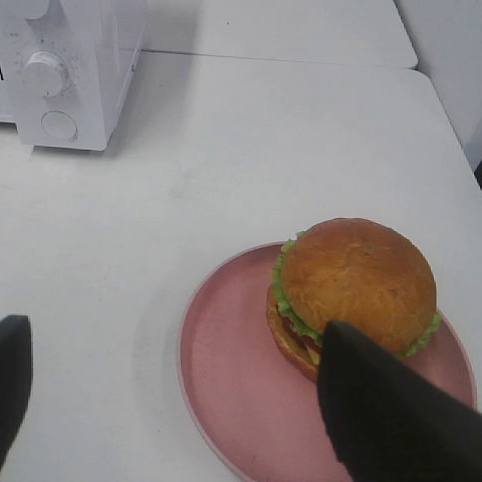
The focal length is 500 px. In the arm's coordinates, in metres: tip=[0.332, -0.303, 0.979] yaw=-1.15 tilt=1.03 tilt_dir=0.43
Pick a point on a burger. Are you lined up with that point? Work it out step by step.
Burger: at (353, 296)
Spot straight below the gripper: below the image
Error right in the image ≈ 0.111 m
Error up in the image ≈ 0.107 m
Image right, in the arm's axes = (cos(yaw), sin(yaw)) = (cos(-1.15), sin(-1.15)) = (0.408, -0.913)
Image up, in the arm's axes = (-sin(yaw), cos(yaw)) = (0.913, 0.408)
Move = error right · image right + error up · image up = 0.111 · (0.408, -0.913) + 0.107 · (0.913, 0.408) = (0.143, -0.058) m
New position = tip + move = (0.332, -0.303) + (0.143, -0.058) = (0.475, -0.361) m
Length of the move = √(0.143² + (-0.058)²) = 0.154 m
Lined up (within 0.02 m)? 0.154 ≥ 0.02, so no
